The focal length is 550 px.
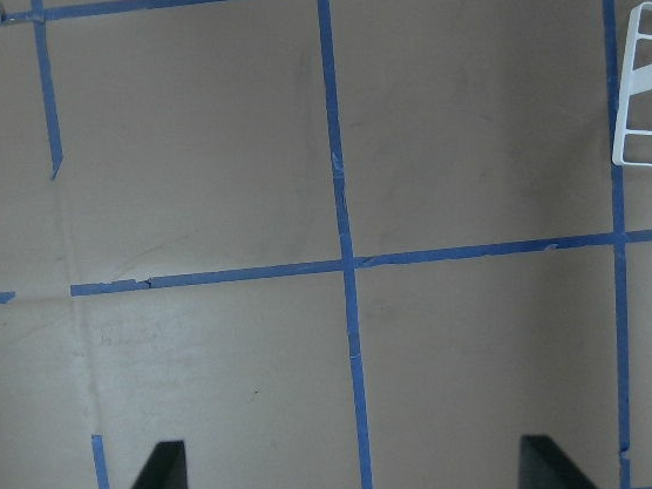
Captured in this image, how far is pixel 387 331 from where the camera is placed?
491 mm

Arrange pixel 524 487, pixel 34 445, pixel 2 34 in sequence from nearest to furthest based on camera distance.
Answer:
pixel 524 487 < pixel 2 34 < pixel 34 445

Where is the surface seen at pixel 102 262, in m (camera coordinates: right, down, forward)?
(-0.200, 0.016, 0.482)

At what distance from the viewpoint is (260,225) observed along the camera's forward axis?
48.0cm

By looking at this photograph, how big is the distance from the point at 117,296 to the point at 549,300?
15.19 inches

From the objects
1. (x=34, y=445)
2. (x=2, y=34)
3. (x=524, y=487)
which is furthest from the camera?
(x=34, y=445)

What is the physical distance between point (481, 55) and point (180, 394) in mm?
400

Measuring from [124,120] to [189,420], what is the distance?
0.276m

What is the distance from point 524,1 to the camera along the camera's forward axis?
46.5cm

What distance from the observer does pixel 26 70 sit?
1.525 feet

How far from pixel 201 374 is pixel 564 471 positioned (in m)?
0.412

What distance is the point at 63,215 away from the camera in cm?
47.7

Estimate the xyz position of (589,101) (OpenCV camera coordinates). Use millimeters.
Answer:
(224, -122, 474)

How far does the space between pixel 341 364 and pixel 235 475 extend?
146mm

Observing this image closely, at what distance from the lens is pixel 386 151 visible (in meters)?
0.476

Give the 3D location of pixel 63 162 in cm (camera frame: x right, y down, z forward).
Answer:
(-23.0, -7.2, 47.3)

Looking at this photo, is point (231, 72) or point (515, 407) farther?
point (515, 407)

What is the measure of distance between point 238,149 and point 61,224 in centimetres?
17.2

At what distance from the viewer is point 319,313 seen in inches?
19.25

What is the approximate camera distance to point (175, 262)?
1.583 feet

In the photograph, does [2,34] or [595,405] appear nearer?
[2,34]

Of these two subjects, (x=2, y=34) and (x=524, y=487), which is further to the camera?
(x=2, y=34)

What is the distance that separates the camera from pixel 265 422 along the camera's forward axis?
1.635 ft
